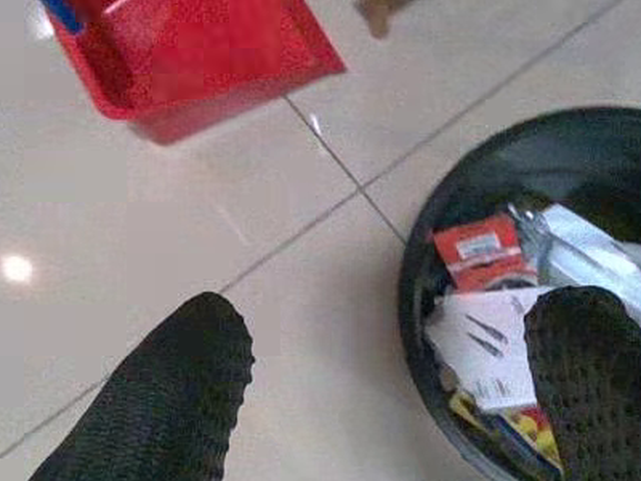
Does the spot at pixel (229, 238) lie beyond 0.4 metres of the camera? yes
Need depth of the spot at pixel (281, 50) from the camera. around 0.736 metres
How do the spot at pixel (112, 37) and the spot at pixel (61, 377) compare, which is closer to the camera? the spot at pixel (61, 377)
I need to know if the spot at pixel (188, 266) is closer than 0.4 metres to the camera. no
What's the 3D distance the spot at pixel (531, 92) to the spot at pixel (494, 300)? around 0.301 metres
